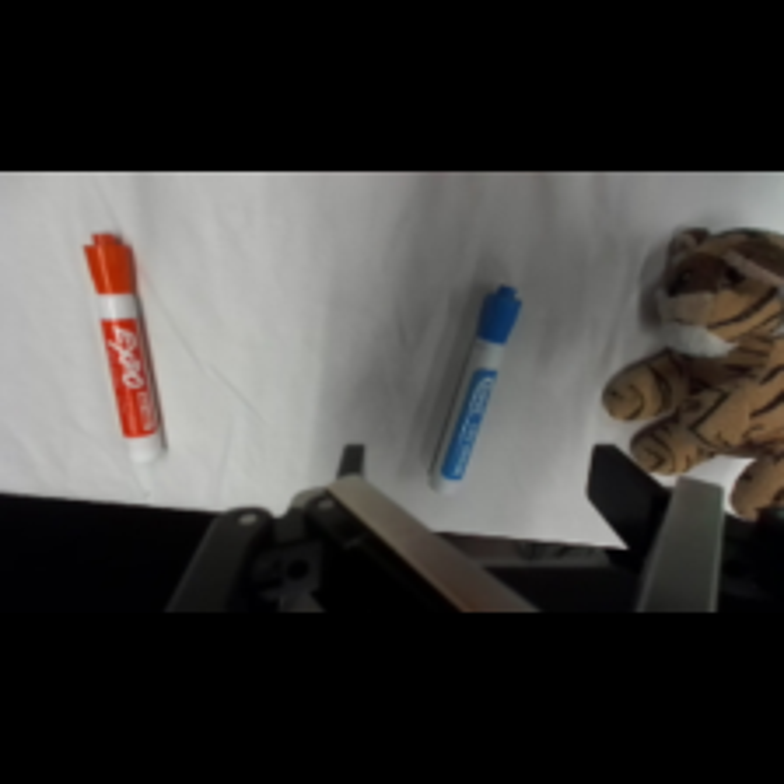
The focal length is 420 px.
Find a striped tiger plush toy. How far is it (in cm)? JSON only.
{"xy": [708, 358], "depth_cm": 20.4}
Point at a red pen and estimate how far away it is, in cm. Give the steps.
Location: (127, 344)
Opposite edges: (104, 231), (152, 461)
Span in pixels = √((152 − 104)² + (461 − 231)²) = 235 px
Actual span ≈ 12.7 cm
Depth = focal length × actual span / span in pixels = 420 × 12.7 / 235 = 22.7 cm
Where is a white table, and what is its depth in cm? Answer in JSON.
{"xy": [299, 229], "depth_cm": 21.9}
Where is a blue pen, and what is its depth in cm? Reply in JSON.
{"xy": [474, 386], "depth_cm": 23.6}
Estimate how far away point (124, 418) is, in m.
0.239
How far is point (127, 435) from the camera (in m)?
0.243
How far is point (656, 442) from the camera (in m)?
0.248
